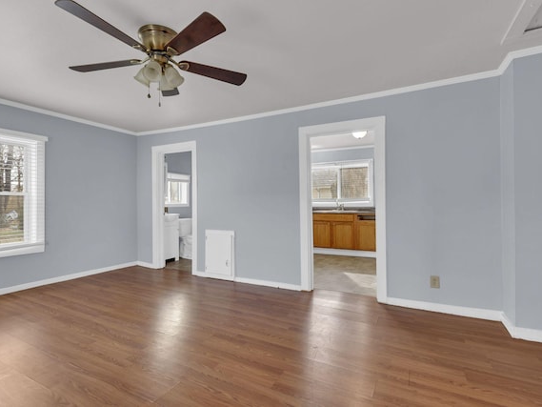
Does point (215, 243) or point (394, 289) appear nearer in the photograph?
point (394, 289)

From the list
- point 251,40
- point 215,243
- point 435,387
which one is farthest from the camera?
point 215,243

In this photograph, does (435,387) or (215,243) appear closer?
(435,387)

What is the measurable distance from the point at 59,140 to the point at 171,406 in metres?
4.04

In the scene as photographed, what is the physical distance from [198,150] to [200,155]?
0.35 feet

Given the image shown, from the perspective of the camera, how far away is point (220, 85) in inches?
116

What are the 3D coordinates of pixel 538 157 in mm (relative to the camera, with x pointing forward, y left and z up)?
(2409, -2246, 385)

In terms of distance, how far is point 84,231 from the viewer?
14.2ft

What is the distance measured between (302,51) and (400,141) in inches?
61.6

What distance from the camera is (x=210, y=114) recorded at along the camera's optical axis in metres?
3.98

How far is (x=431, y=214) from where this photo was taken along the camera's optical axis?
3036 millimetres

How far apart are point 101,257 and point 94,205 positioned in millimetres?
877

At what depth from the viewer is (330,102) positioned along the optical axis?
11.7ft

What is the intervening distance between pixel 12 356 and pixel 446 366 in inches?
127

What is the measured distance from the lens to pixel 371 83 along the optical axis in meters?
3.03

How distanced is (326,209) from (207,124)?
3.72m

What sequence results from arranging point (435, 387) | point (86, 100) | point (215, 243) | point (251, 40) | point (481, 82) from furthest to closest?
point (215, 243)
point (86, 100)
point (481, 82)
point (251, 40)
point (435, 387)

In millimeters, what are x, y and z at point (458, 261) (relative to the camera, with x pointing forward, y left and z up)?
(2924, -1924, -596)

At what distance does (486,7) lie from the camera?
73.1 inches

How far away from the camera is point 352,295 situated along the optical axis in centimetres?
357

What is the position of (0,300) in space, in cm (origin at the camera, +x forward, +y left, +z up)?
(322, 321, -115)

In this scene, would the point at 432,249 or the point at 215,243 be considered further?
the point at 215,243

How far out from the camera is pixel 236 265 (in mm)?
4156
